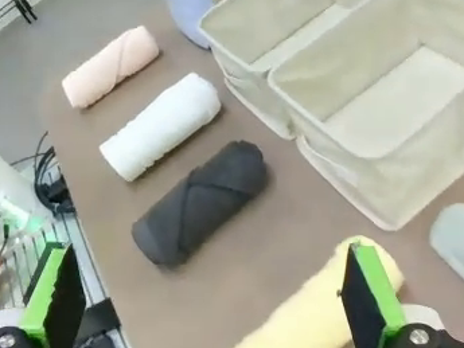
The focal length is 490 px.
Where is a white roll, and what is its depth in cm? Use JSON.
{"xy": [188, 106], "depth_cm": 78.5}
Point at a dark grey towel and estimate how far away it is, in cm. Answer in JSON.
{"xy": [215, 191], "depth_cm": 64.2}
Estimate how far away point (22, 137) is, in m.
2.789
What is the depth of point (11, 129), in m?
2.932
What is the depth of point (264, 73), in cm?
64.2
